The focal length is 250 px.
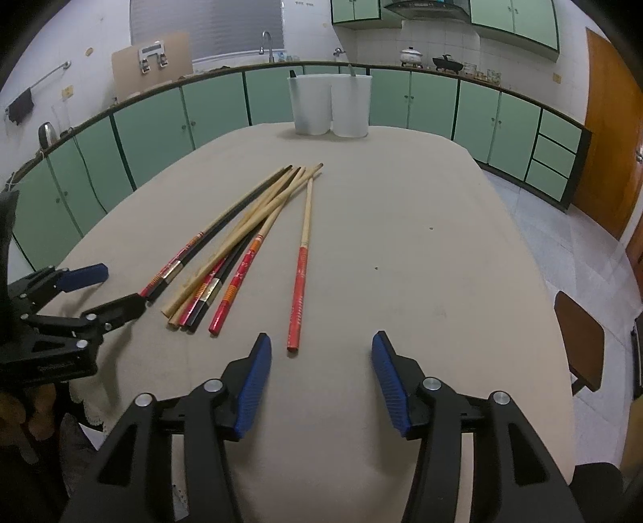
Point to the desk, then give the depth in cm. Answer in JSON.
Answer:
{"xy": [422, 250], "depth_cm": 18.1}

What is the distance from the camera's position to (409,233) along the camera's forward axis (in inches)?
7.71

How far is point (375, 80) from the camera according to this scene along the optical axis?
1.851 meters

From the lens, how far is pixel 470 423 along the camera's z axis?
6.1cm

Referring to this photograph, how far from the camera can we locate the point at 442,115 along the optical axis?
1.654 metres

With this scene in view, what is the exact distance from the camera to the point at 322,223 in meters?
0.210

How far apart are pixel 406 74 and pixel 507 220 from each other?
231.5cm

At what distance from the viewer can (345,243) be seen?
0.190 metres

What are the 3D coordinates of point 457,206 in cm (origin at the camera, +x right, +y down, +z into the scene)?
(14.5, -7.3, 22.9)

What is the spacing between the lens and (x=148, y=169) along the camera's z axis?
1105mm

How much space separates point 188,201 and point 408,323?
27.8cm

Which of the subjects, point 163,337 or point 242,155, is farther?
point 242,155

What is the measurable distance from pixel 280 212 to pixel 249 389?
0.178 meters

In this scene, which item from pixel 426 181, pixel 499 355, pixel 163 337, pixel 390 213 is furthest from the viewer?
pixel 426 181

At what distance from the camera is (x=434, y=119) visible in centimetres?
173.4

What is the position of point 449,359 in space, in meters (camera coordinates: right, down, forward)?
(0.070, 0.047, 0.118)

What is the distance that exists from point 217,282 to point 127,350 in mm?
85

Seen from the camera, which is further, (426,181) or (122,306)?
(426,181)

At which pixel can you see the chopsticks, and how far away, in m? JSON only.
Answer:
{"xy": [238, 250], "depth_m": 0.189}
